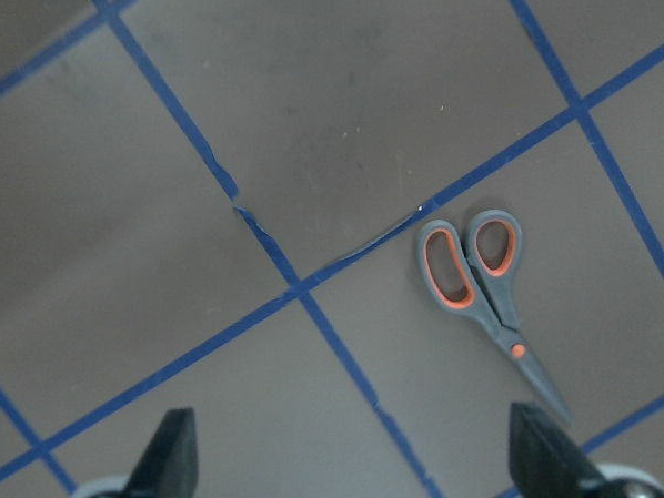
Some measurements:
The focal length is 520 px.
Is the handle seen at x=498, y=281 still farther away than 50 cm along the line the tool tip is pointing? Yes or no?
No
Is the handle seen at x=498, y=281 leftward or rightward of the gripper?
Right
